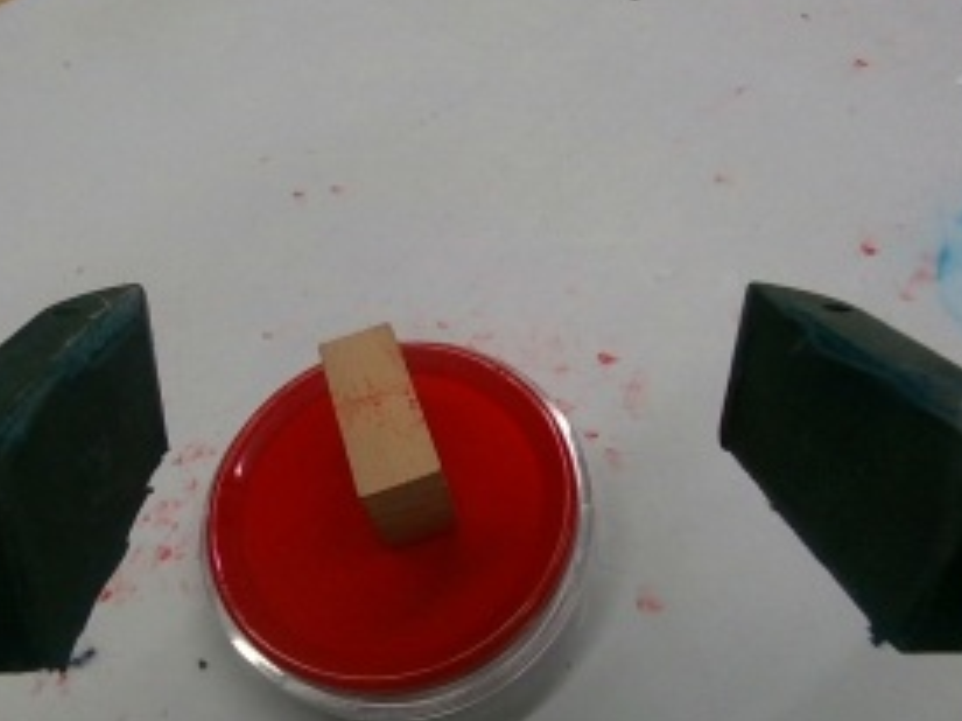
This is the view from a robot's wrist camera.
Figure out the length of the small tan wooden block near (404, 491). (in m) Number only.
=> 0.040
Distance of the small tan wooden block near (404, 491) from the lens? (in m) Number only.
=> 0.132
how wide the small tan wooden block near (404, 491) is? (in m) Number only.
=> 0.015
